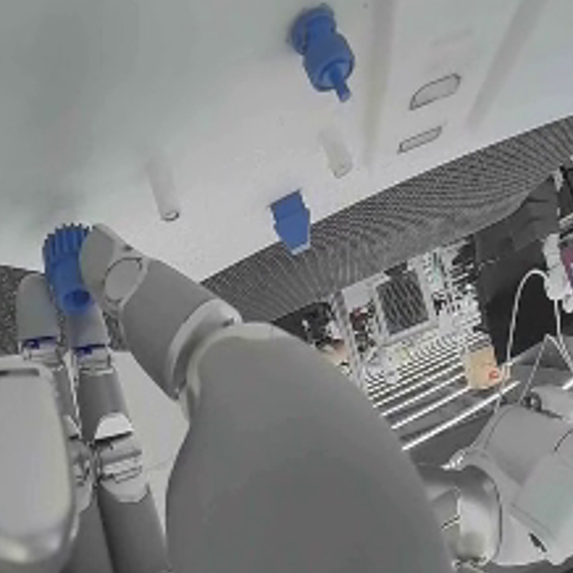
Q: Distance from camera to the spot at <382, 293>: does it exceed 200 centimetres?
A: Yes
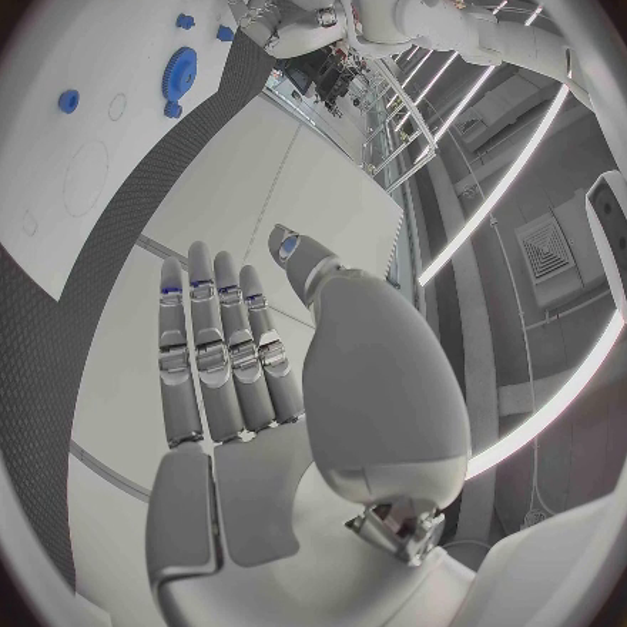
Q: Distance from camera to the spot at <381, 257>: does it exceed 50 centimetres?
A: Yes
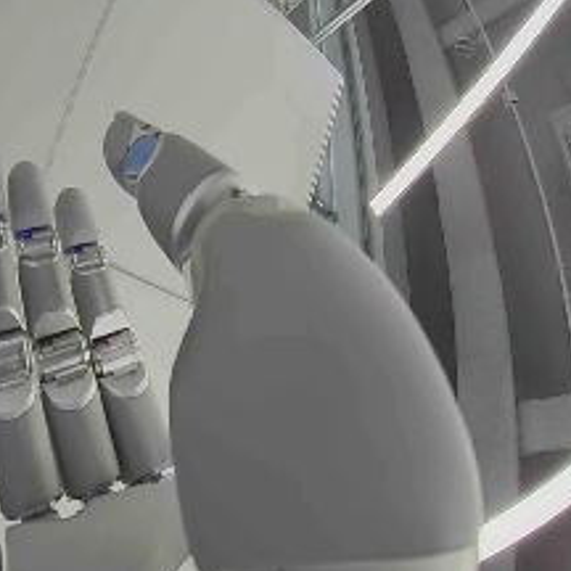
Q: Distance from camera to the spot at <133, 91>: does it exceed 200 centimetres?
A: No
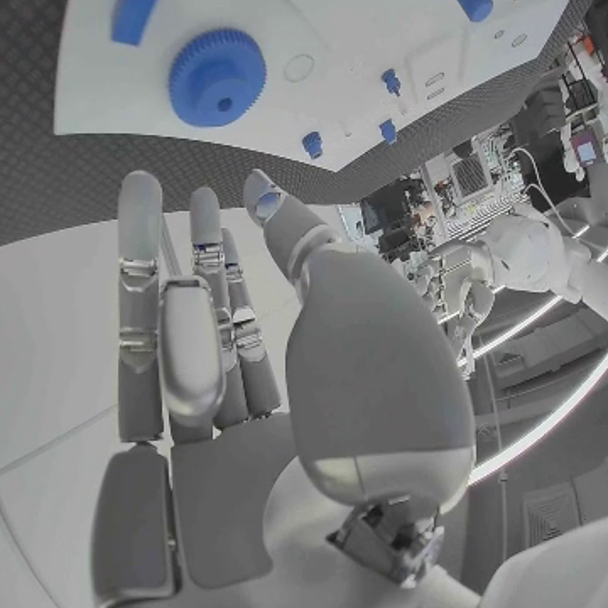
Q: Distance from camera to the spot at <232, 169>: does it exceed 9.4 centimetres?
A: Yes
